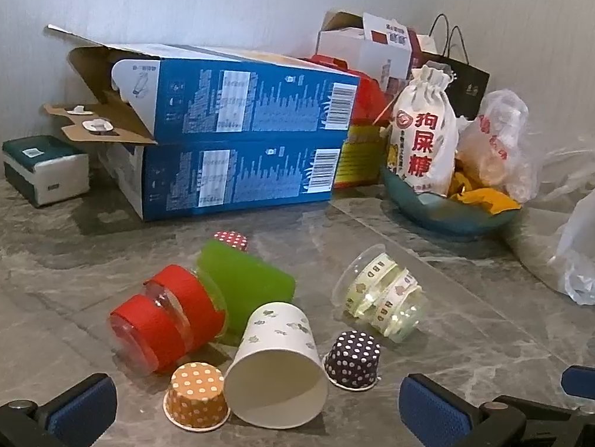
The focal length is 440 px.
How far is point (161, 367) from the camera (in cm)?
31.2
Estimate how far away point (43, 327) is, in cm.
35.1
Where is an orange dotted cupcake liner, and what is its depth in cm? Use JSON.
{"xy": [197, 404], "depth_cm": 28.2}
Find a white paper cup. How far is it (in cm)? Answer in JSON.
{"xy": [278, 369], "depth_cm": 27.8}
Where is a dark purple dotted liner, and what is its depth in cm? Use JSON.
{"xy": [354, 360], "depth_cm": 33.5}
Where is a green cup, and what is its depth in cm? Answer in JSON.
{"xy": [246, 287], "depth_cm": 35.4}
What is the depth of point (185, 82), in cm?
45.0
